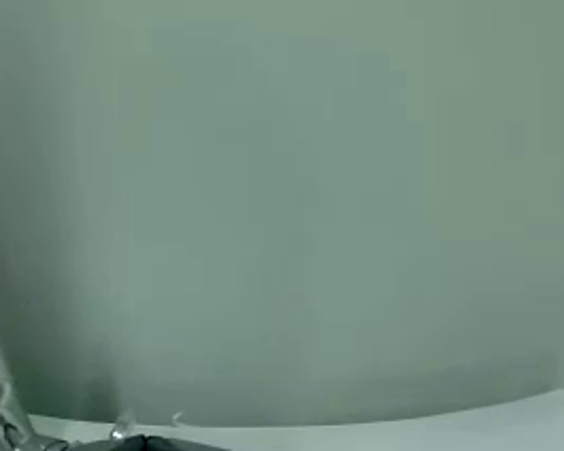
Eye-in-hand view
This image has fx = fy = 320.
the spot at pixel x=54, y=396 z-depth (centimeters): 32.9
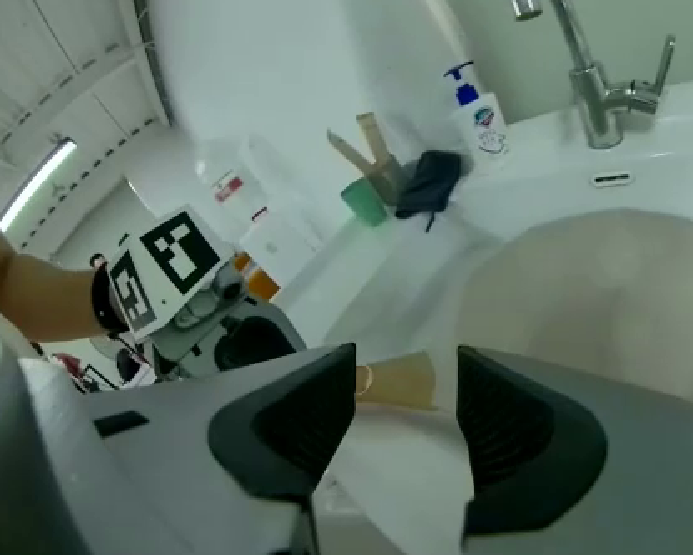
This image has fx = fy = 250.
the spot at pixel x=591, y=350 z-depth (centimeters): 19.0
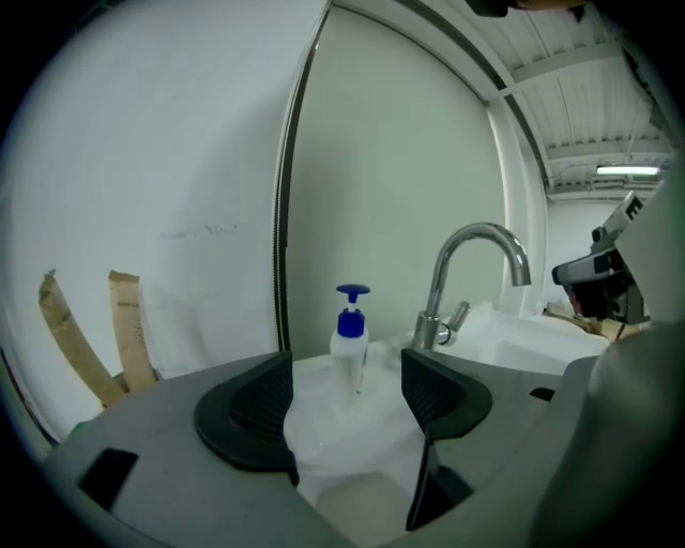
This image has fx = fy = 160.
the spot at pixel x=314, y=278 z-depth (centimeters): 38.3
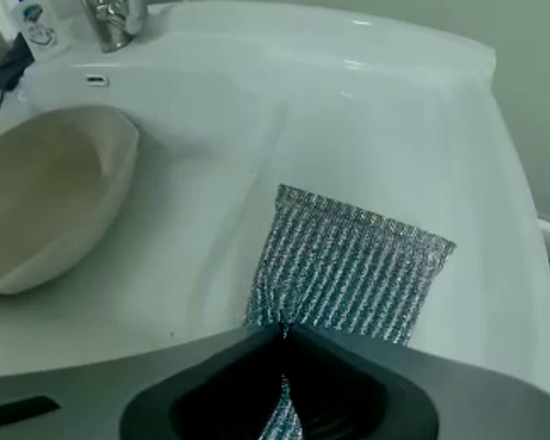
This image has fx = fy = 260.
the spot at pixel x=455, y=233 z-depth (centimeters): 13.6
